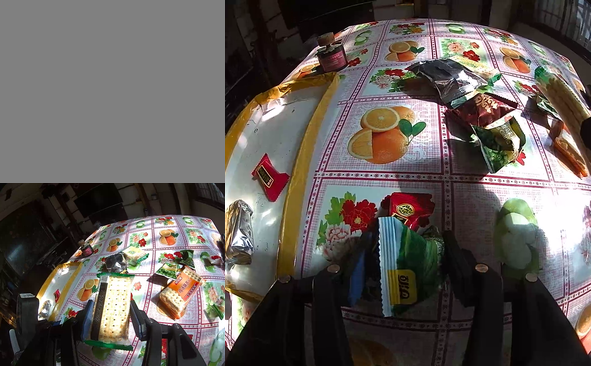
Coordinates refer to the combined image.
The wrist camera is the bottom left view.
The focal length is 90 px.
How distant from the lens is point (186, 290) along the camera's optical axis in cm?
14.3

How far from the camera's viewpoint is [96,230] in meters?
0.68

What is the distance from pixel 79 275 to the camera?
1.177 feet

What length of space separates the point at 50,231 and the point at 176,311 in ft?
12.90

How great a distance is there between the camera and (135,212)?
75.27 inches

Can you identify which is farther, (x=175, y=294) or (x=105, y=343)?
(x=175, y=294)

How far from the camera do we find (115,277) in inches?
5.45

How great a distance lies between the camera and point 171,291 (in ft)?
0.52

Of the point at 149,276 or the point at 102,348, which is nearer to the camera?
the point at 102,348

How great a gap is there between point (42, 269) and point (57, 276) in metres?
2.82

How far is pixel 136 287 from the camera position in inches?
8.94

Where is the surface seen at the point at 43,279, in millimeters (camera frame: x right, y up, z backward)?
(-2224, -155, -2437)

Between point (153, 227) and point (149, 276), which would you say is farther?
point (153, 227)

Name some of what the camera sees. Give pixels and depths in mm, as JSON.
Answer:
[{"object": "orange cracker pack", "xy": [182, 291], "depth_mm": 146}, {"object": "long cracker pack", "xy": [112, 308], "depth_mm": 107}]

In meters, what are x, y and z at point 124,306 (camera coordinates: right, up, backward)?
(0.015, -0.039, -0.107)

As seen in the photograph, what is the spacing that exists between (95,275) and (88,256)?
0.19m

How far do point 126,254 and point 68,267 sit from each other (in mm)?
302

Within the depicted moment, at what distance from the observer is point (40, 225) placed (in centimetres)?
229.0
